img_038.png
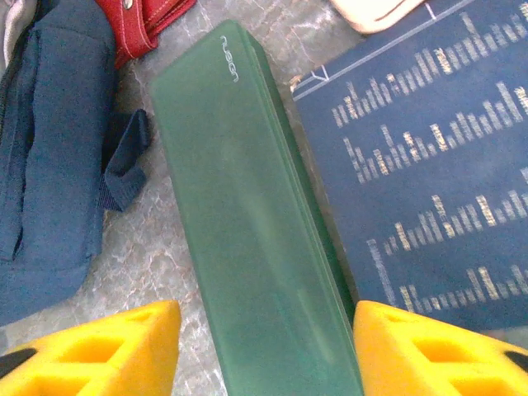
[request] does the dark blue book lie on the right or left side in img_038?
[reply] Right
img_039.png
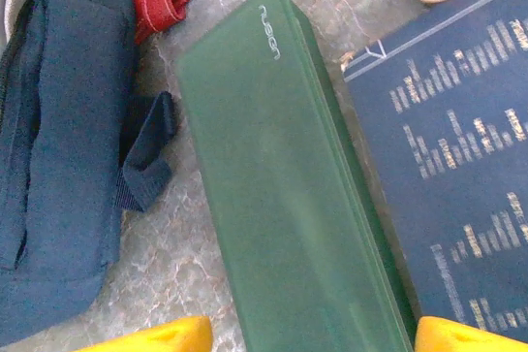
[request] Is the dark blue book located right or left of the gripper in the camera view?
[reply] Right
